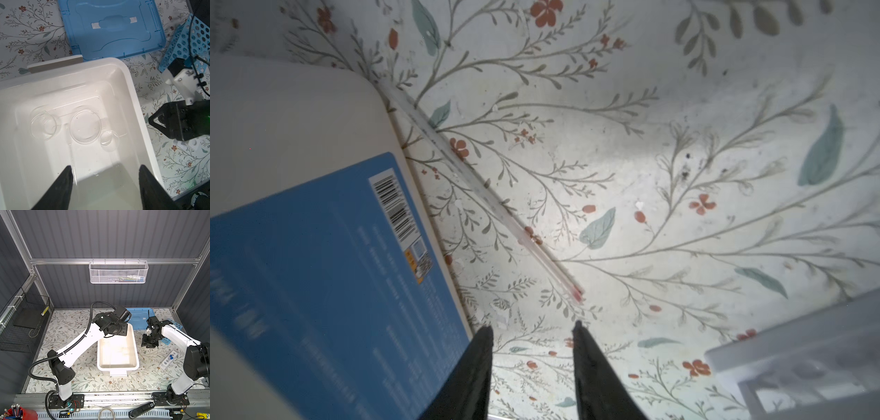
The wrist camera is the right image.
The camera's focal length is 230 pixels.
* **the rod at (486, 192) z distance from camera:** 16.7 centimetres.
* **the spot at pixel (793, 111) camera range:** 10.7 centimetres.
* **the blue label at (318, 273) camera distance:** 10.4 centimetres.
